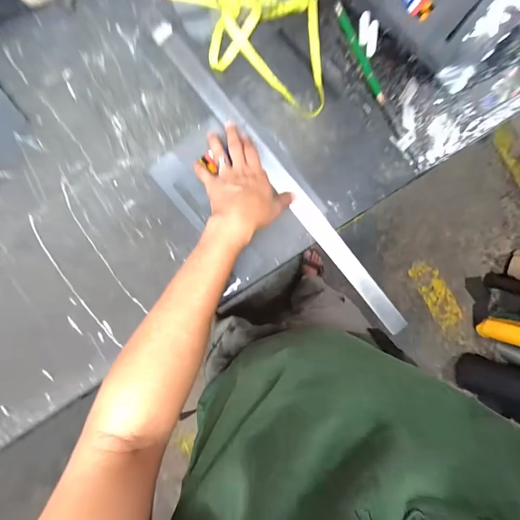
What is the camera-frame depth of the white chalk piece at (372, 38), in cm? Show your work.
Opposite edges: (374, 19), (370, 58)
True span parallel to the image plane ≈ 6.1 cm
Span in pixels = √((374 - 370)² + (58 - 19)²) = 39 px
Focal length ≈ 300 px
Depth = focal length × true span / span in pixels = 300 × 6.1 / 39 = 46.9 cm
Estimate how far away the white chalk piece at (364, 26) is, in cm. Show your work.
Opposite edges: (366, 10), (362, 46)
True span parallel to the image plane ≈ 5.6 cm
Span in pixels = √((366 - 362)² + (46 - 10)²) = 36 px
Depth = focal length × true span / span in pixels = 300 × 5.6 / 36 = 46.7 cm
